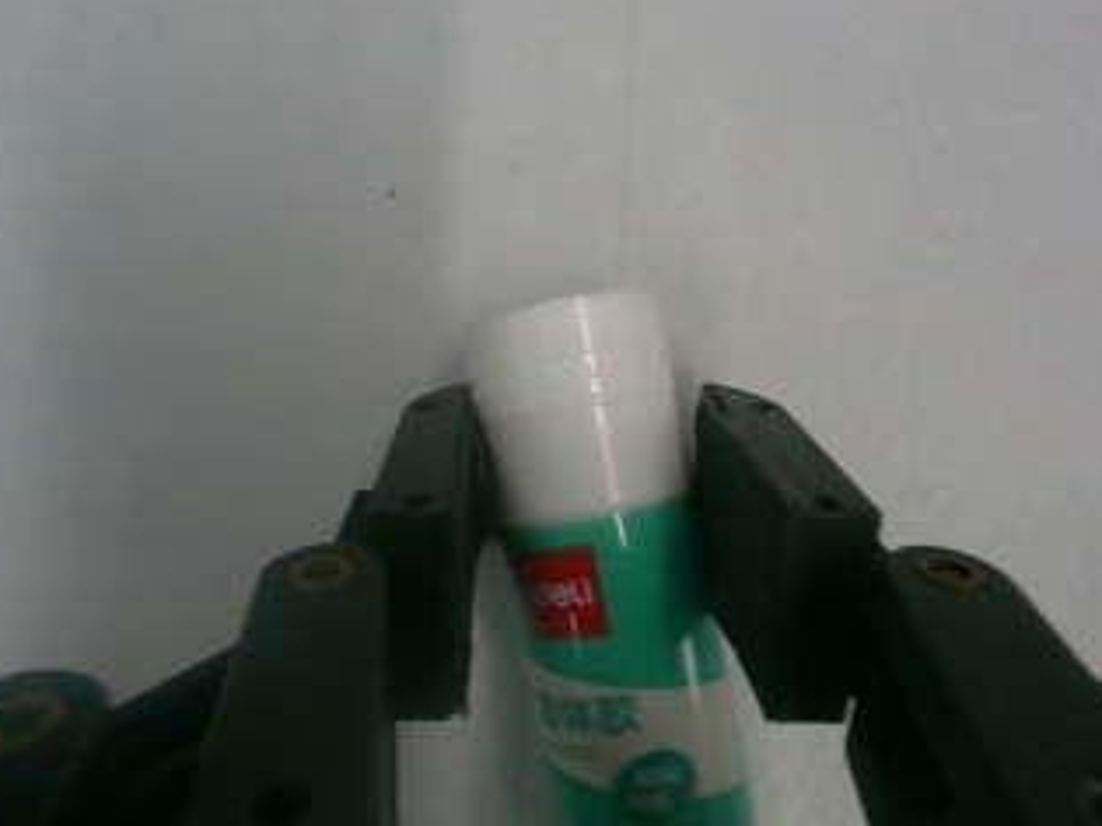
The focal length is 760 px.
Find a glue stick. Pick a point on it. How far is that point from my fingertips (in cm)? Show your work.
Where the fingertips would meet: pixel (580, 449), depth ≈ 11.2 cm
Glue stick: pixel (568, 362), depth ≈ 8.5 cm
Forward = object depth - fingertip depth = 8.5 - 11.2 = -2.7 cm
Right of the fingertips ≈ -0.3 cm
Down from the fingertips ≈ -1.1 cm
Straight-line distance = sqrt(forward^2 + right^2 + down^2) = sqrt((-2.7)^2 + (-0.3)^2 + (-1.1)^2) = 2.9 cm
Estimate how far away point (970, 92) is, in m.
0.117
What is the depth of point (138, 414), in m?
0.110
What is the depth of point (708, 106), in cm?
11.5
